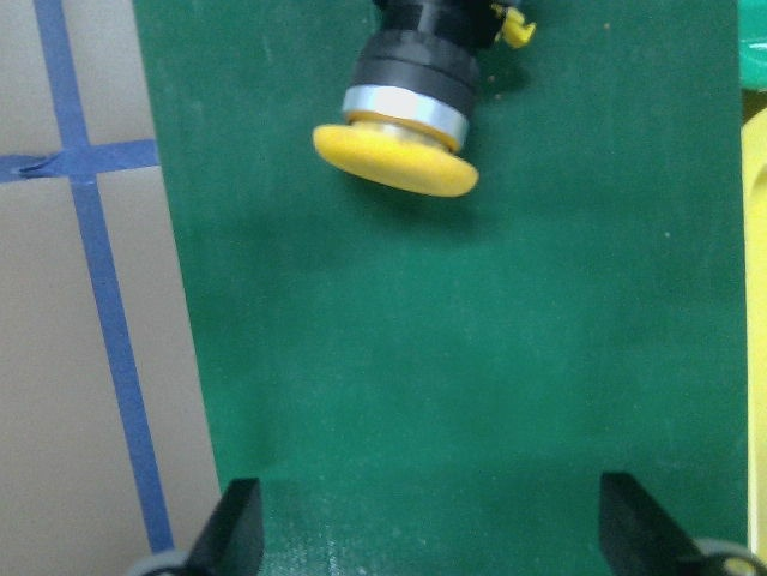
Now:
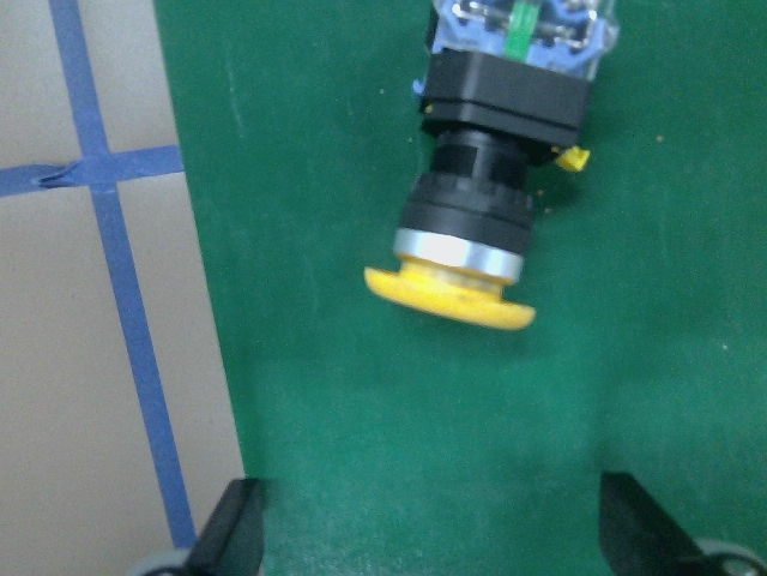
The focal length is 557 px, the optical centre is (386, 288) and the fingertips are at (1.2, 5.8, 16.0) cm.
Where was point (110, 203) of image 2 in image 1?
[90, 194]
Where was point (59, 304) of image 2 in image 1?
[37, 293]
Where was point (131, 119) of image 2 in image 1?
[111, 112]
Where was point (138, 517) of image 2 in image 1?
[118, 526]
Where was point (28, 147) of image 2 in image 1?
[8, 137]
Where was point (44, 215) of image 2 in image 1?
[24, 205]
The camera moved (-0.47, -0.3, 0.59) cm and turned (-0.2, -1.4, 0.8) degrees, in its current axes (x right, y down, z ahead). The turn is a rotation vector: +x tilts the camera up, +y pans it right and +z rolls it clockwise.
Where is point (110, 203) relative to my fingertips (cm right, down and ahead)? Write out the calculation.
Same point in image 1: (90, 194)
Lens distortion: small
With the camera's turn undone = (90, 194) rotated by (0.2, 1.4, -0.8) degrees = (106, 197)
Shift in y = 197 − 203 = -6 px, too small to triangulate
Depth by eye ≈ 20.7 cm
Right of the camera = (x − centre x) × depth / focal length = (110 − 386) × 20.7 / 557 = -10.3 cm
Down from the camera = (y − centre y) × depth / focal length = (203 − 288) × 20.7 / 557 = -3.2 cm
Offset = (right, down, depth) − fingertips = (-10.3, -3.2, 20.7) − (1.2, 5.8, 16.0) = (-11.5, -9.0, 4.7) cm
Between the fingers? no
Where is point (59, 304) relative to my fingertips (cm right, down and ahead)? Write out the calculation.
Same point in image 1: (37, 293)
Lens distortion: small
With the camera's turn undone = (37, 293) rotated by (0.2, 1.4, -0.8) degrees = (56, 296)
Shift in y = 296 − 304 = -8 px, too small to triangulate
Depth by eye ≈ 21.3 cm
Right of the camera = (x − centre x) × depth / focal length = (59 − 386) × 21.3 / 557 = -12.5 cm
Down from the camera = (y − centre y) × depth / focal length = (304 − 288) × 21.3 / 557 = 0.6 cm
Offset = (right, down, depth) − fingertips = (-12.5, 0.6, 21.3) − (1.2, 5.8, 16.0) = (-13.7, -5.2, 5.3) cm
Between the fingers? no
